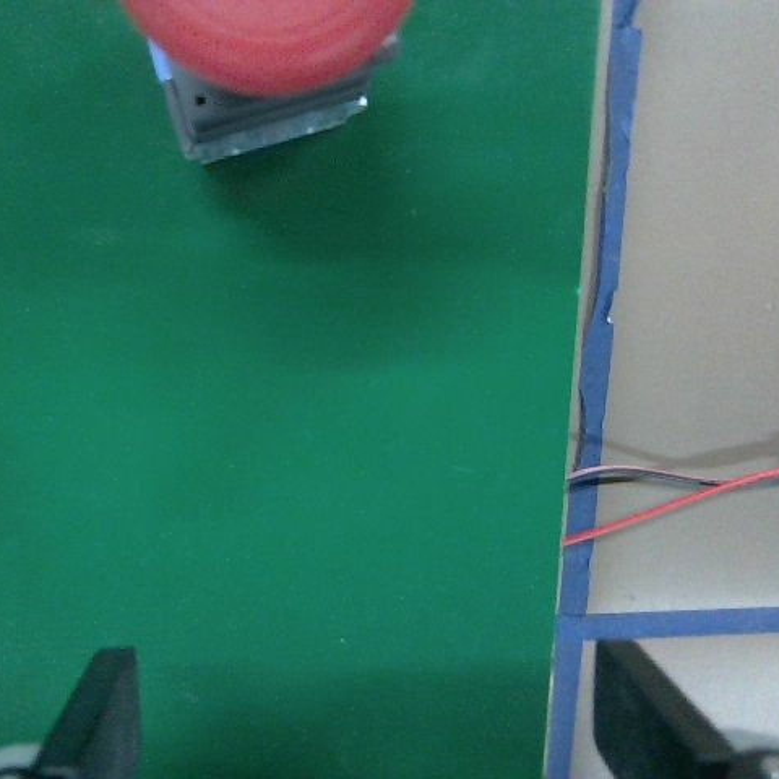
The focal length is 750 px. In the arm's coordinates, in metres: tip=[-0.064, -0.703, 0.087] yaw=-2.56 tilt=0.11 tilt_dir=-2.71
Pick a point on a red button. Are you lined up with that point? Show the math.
Red button: pixel (253, 47)
Going straight down, the gripper lands at: (347, 626)
Offset right in the picture ≈ -0.020 m
Offset up in the picture ≈ 0.110 m
Picture right, in the arm's axes = (cos(yaw), sin(yaw)) = (cos(-2.56), sin(-2.56)) = (-0.836, -0.549)
Picture up, in the arm's axes = (-sin(yaw), cos(yaw)) = (0.549, -0.836)
Move = offset right * picture right + offset up * picture up = -0.020 * (-0.836, -0.549) + 0.110 * (0.549, -0.836) = (0.077, -0.081) m
Goal = tip + move = (-0.064, -0.703) + (0.077, -0.081) = (0.013, -0.784) m
Length of the move = sqrt(0.077^2 + (-0.081)^2) = 0.112 m
Lined up (within 0.02 m)? 0.112 >= 0.02, so no
